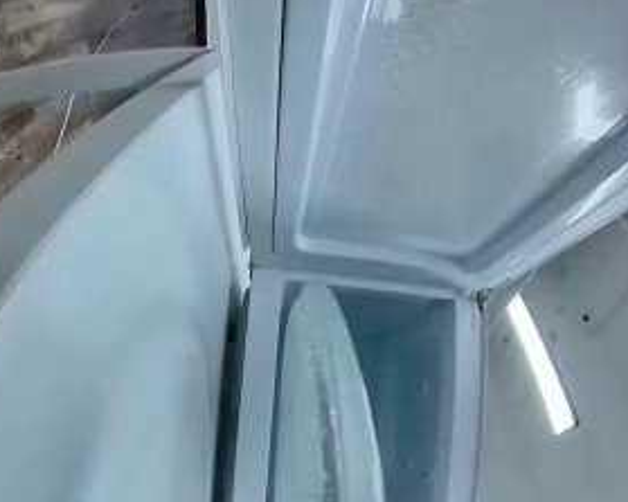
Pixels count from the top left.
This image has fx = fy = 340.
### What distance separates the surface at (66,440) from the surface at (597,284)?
That's roughly 3538 mm.

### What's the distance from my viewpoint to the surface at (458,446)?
Estimated at 270 mm.

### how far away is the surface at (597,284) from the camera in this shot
The surface at (597,284) sits about 2530 mm away.

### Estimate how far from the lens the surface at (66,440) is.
Approximately 70 mm.

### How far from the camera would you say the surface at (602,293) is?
I'd estimate 2459 mm.

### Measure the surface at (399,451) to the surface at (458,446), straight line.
I get 184 mm.

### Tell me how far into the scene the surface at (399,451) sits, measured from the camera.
422 mm or so.

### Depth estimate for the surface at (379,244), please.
The depth is 277 mm.

